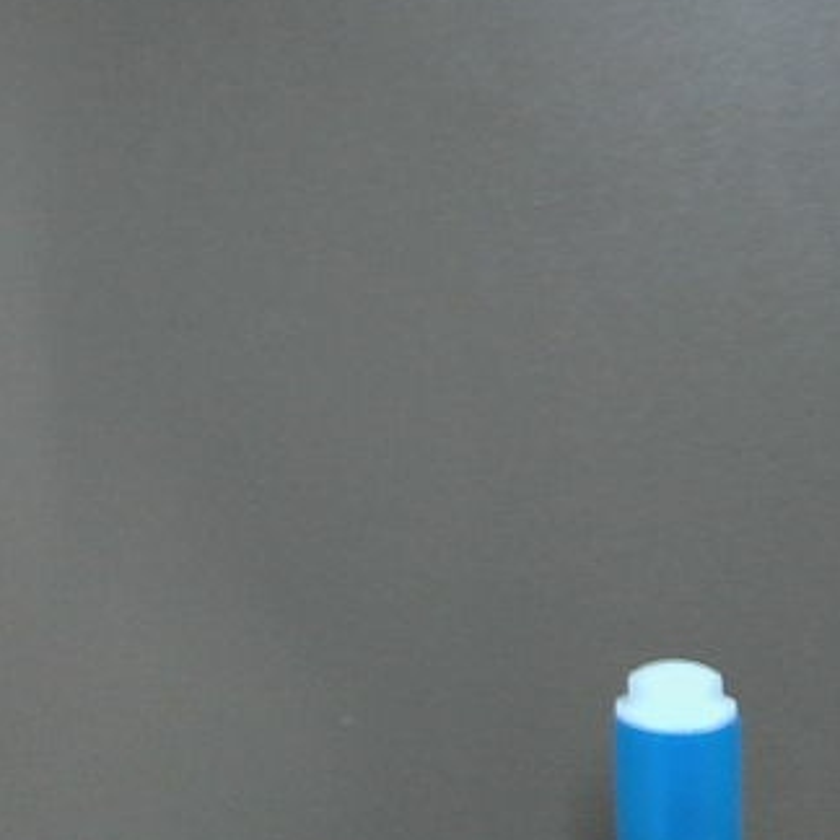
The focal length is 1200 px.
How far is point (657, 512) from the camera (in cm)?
19.9
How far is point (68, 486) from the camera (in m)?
0.207
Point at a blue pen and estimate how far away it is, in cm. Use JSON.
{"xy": [675, 714], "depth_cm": 14.7}
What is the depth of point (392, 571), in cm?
20.1
